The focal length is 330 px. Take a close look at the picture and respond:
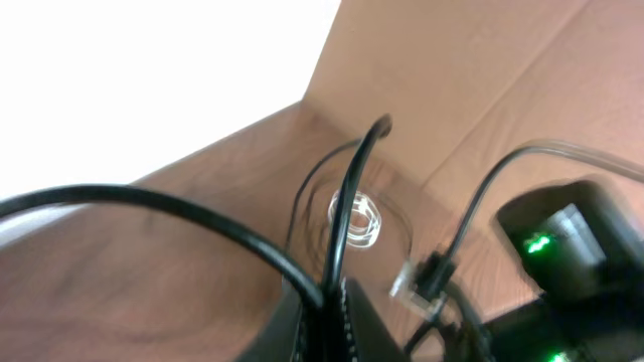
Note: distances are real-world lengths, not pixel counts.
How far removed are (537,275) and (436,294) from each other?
75mm

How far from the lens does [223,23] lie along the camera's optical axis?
494 millimetres

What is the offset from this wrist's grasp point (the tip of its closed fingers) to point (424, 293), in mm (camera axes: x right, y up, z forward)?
(79, -54, 161)

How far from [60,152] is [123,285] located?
0.190 meters

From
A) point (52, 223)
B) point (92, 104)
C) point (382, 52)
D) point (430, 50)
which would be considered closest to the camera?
point (92, 104)

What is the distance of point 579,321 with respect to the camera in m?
0.205

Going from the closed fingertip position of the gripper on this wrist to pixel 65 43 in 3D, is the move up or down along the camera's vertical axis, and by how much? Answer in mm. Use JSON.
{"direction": "up", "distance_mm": 174}

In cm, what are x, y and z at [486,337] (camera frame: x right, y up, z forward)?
(12.2, -11.7, 24.4)

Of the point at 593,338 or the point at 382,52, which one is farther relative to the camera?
the point at 382,52

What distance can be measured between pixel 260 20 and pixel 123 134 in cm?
29.2

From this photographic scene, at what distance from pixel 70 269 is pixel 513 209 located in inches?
20.59

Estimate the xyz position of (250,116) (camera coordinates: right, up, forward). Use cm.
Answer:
(-16.9, 14.8, 73.7)

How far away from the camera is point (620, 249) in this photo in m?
0.186

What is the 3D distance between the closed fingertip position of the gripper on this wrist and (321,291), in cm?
0.7

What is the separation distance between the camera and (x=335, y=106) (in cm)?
87.4

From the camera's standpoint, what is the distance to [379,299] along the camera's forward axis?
0.591 metres

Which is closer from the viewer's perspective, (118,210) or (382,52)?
(118,210)

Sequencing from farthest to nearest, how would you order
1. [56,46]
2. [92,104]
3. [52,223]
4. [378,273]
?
[378,273] → [52,223] → [92,104] → [56,46]

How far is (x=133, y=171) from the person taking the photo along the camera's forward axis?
0.526 meters

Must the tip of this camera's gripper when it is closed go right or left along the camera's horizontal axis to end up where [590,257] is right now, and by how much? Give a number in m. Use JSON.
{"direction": "right", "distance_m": 0.160}

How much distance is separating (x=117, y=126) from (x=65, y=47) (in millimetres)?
130

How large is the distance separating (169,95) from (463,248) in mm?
697

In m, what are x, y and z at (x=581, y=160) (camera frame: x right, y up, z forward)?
(0.516, 0.043, 0.652)

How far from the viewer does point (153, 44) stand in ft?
1.358

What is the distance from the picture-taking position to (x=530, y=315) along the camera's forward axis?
231mm

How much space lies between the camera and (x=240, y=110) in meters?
0.692

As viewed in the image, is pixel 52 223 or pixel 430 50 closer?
pixel 52 223
